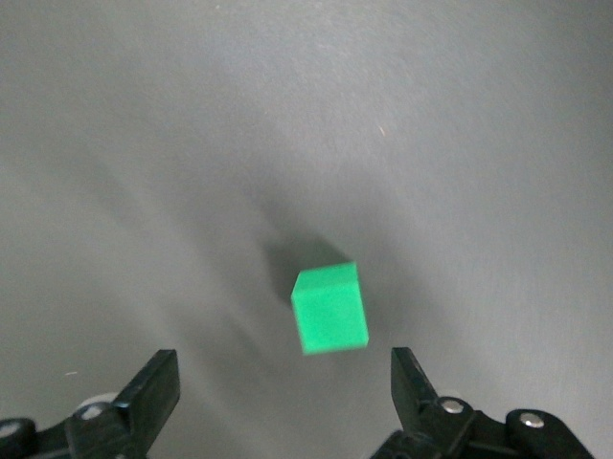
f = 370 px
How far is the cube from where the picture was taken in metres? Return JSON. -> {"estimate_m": 0.189}
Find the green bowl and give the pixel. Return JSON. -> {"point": null}
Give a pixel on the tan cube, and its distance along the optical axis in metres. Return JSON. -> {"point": null, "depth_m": null}
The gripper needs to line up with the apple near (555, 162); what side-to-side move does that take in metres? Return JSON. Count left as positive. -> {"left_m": null}
